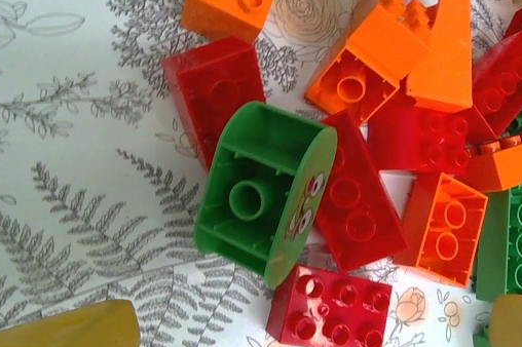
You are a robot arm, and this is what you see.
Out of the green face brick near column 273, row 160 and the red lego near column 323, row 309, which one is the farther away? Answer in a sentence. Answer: Between the green face brick near column 273, row 160 and the red lego near column 323, row 309, the more distant from the lens is the red lego.
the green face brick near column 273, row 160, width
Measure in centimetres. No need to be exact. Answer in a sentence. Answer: The physical width of the green face brick near column 273, row 160 comes out to 4 centimeters.
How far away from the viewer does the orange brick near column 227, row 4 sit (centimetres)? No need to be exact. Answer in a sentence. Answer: From where the picture was taken, the orange brick near column 227, row 4 is about 16 centimeters away.
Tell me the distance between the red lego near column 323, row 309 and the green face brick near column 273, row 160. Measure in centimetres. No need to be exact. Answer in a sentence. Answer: Going straight from the red lego near column 323, row 309 to the green face brick near column 273, row 160 covers 7 centimeters.
